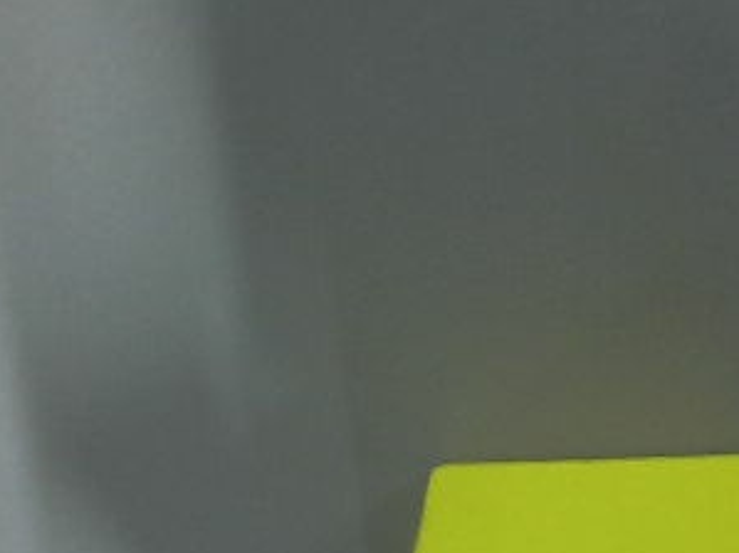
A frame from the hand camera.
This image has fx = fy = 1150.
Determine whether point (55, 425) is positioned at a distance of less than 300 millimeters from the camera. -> yes
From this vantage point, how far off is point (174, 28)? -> about 155 millimeters
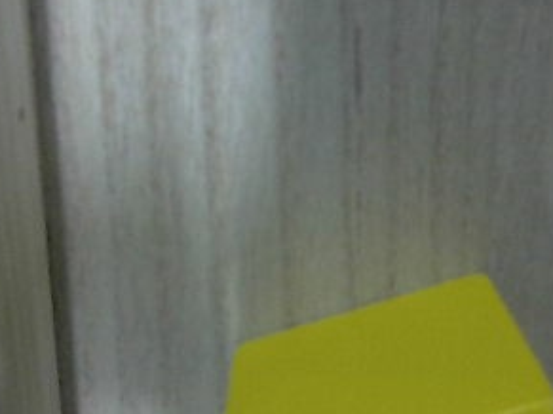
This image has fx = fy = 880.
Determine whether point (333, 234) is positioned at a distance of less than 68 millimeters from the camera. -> no
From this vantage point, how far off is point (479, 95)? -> about 155 millimeters
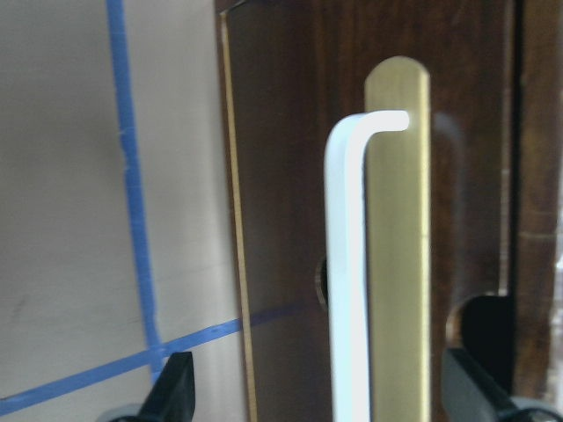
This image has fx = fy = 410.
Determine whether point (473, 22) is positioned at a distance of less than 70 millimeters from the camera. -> no
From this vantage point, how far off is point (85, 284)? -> about 244 millimeters
